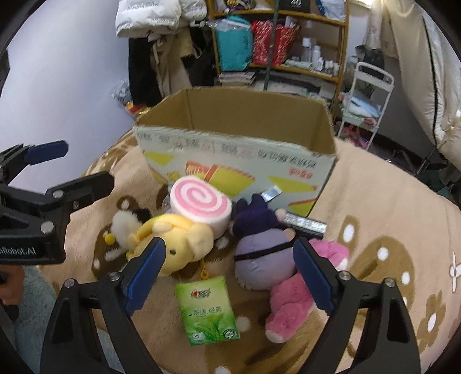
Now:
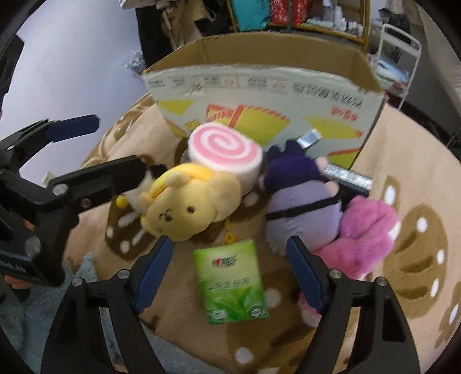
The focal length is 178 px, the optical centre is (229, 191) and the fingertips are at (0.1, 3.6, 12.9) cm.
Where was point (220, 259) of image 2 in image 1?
[197, 291]
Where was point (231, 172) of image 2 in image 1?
[206, 223]
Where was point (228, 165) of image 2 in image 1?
[203, 216]
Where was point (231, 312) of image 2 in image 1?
[208, 334]
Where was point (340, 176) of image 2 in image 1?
[297, 223]
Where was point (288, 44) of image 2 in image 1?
[261, 100]
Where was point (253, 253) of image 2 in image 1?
[224, 287]
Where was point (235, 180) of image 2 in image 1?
[209, 230]
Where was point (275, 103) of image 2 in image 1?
[243, 165]
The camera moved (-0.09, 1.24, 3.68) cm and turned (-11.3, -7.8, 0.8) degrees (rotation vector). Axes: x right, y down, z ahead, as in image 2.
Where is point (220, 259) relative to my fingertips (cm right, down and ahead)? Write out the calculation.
Same point in image 1: (197, 291)
Lens distortion: too large to triangulate
Depth by eye ≈ 14.5 cm
Right of the camera ≈ -0.8 cm
Down from the camera ≈ 5.8 cm
From the fingertips = (right, down, depth) - fingertips = (-0.8, 5.8, 14.5) - (0.1, 3.6, 12.9) = (-0.9, 2.2, 1.6) cm
Between the fingers? no
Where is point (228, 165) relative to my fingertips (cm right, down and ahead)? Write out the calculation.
Same point in image 1: (203, 216)
Lens distortion: small
Without the rotation = (203, 216) rotated by (11.3, 7.8, -0.8) degrees = (228, 181)
Disparity in y = 181 - 165 = 16 px
Pixels from centre = 181 - 191 = -10 px
Depth = (focal length × move down - pixels from centre × move ahead) / disparity = (178 × 1.24 - (-10) × 3.68) / 16 = (220.72 - (-36.8)) / 16 = 257.52 / 16 = 16.1 cm
Right of the camera = (x - centre x) × depth / focal length = (228 - 229) × 16.1 / 178 = -0.1 cm
Down from the camera = (y - centre y) × depth / focal length = (165 - 191) × 16.1 / 178 = -2.4 cm
From the fingertips = (right, down, depth) - fingertips = (-0.1, -2.4, 16.1) - (0.1, 3.6, 12.9) = (-0.2, -6.0, 3.2) cm
Between the fingers? no
